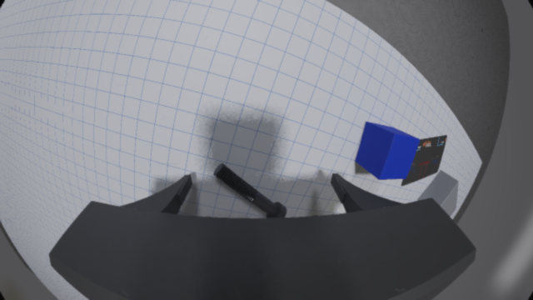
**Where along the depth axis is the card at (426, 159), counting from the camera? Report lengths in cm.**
16.2 centimeters

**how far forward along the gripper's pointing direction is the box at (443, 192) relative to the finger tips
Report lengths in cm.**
2.3 centimeters

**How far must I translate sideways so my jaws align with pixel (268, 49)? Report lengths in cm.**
right by 0.5 centimeters

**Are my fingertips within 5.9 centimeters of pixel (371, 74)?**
no

